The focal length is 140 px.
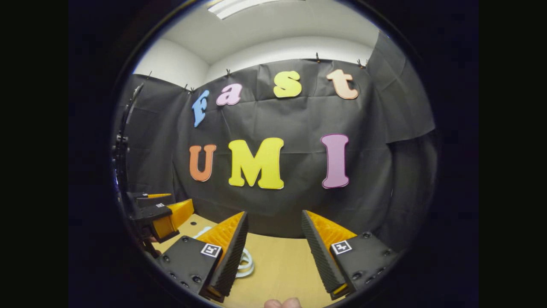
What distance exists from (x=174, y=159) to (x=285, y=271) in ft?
4.966

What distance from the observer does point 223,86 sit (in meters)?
1.068

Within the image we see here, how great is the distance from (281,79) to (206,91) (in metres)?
0.807

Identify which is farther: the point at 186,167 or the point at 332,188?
the point at 186,167

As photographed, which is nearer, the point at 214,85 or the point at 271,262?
the point at 271,262

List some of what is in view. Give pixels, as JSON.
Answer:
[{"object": "dark stand", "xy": [121, 149]}]

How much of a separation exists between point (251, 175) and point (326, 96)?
775 millimetres

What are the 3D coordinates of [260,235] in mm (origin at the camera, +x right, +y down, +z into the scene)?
(-70, 554, 887)

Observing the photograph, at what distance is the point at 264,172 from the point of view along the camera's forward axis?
2.825 feet

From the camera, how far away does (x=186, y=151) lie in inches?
46.69

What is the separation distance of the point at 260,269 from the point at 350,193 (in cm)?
68.2

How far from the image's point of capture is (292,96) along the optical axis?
83.4 cm

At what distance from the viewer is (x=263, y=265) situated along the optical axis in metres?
0.538

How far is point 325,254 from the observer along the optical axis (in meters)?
0.074

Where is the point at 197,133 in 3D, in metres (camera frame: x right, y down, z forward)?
(-0.672, -0.344, 1.138)

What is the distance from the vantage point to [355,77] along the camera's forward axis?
70.0 centimetres

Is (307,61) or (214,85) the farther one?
(214,85)

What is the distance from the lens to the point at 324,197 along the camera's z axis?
754 mm
